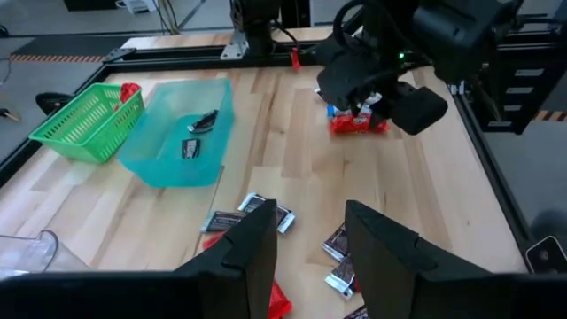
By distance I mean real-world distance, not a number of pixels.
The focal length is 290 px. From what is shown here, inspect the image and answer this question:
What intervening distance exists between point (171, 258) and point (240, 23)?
0.44 meters

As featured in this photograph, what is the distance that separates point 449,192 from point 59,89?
2.98 metres

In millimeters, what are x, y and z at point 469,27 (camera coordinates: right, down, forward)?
(149, -109, 230)

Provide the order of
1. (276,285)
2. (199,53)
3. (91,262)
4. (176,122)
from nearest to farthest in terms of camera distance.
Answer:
(276,285), (91,262), (176,122), (199,53)

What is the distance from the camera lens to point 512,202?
1.116 ft

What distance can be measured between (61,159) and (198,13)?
126.40 inches

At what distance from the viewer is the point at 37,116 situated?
6.986 ft

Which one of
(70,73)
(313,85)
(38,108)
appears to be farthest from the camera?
(70,73)

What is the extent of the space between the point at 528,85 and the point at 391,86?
1.359ft

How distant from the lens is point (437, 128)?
44.1cm

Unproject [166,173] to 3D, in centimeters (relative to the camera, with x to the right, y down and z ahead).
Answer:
(-16.0, 1.5, 38.4)

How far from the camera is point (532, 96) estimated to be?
0.57 m

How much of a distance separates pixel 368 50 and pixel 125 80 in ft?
1.81

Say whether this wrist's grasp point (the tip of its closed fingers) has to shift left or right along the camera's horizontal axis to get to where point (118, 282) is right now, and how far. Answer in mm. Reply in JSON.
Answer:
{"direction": "left", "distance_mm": 31}

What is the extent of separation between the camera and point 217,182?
41.4 cm

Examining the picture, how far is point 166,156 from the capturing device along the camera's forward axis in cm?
46.1

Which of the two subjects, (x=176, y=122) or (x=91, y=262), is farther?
(x=176, y=122)

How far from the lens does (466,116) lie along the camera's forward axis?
0.45m

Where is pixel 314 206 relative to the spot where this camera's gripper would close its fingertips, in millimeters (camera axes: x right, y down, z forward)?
(26, 38, 260)

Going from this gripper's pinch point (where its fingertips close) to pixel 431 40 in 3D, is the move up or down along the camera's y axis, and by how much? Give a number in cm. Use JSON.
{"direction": "up", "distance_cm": 12.9}

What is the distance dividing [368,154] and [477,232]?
16.5cm

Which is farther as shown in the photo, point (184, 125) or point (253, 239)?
point (184, 125)

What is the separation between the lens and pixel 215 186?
40.9 cm

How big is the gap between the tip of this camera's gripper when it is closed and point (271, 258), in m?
0.03

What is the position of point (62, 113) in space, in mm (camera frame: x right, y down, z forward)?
(-377, -81, 479)

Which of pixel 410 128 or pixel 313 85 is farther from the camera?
pixel 313 85

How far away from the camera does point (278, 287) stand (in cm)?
29.3
